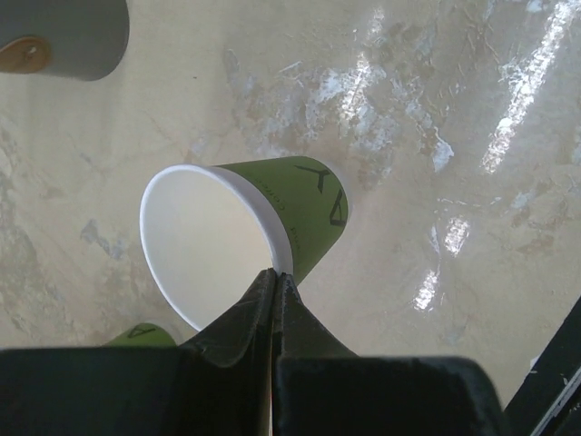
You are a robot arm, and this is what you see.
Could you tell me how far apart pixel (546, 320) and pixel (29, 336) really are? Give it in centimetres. Somewhere around 59.8 cm.
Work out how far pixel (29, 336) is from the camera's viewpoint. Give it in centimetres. Depth: 47.0 cm.
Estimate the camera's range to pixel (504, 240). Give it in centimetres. Pixel (504, 240) sits about 28.0 cm away.
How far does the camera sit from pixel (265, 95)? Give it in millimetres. 300 mm.
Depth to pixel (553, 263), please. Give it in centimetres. 27.5 cm, roughly.
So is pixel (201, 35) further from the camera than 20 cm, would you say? yes
